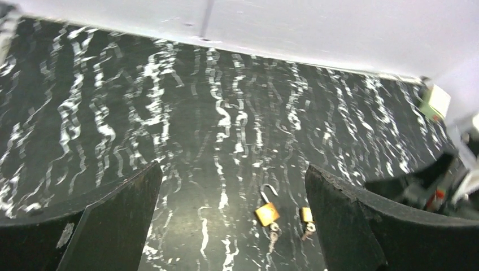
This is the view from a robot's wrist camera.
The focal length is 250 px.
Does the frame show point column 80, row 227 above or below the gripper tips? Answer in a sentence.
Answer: In the frame, point column 80, row 227 is below the gripper tips.
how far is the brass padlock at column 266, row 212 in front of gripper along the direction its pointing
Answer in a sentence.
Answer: In the pointing direction, the distance still to close between the jaws and the brass padlock at column 266, row 212 is 3.8 inches.
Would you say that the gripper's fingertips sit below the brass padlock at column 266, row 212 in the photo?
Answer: No.
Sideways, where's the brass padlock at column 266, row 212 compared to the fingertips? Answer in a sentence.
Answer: The sideways correction needed to align the end effector with the brass padlock at column 266, row 212 is 2.4 inches right.
